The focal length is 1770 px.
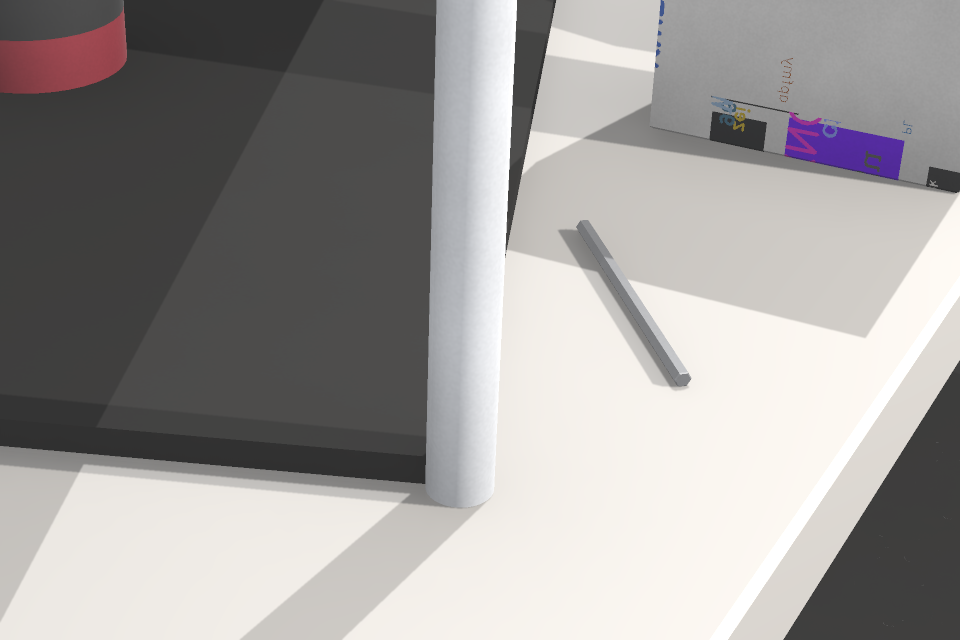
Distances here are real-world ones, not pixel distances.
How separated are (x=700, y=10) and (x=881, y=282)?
95 mm

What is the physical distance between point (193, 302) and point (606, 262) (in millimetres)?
96

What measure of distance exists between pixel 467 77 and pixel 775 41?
191 millimetres

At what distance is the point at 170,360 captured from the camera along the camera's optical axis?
1.180 ft

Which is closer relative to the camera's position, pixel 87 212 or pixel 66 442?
pixel 66 442

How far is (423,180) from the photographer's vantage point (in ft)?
1.43

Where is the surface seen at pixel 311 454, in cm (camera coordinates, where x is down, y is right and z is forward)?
(2.6, -3.2, 33.6)

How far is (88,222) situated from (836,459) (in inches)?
7.09

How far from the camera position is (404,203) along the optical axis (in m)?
0.42

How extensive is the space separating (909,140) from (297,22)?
0.609 feet

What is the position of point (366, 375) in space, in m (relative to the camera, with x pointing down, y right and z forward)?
(0.011, -0.023, 0.357)

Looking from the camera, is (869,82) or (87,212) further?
(869,82)

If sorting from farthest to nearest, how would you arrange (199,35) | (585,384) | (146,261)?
(199,35) > (146,261) > (585,384)

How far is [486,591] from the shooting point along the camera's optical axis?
0.31 metres

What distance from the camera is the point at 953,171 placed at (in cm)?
45.3

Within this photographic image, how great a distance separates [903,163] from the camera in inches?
18.03

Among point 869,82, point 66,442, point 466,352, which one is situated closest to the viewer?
point 466,352

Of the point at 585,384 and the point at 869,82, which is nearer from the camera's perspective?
the point at 585,384

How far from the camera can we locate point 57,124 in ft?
1.50

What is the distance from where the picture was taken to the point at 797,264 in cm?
41.9

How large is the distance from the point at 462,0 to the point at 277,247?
0.14 meters

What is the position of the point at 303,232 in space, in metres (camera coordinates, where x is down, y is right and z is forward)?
(-0.020, -0.041, 0.410)

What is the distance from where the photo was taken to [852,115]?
45.8cm
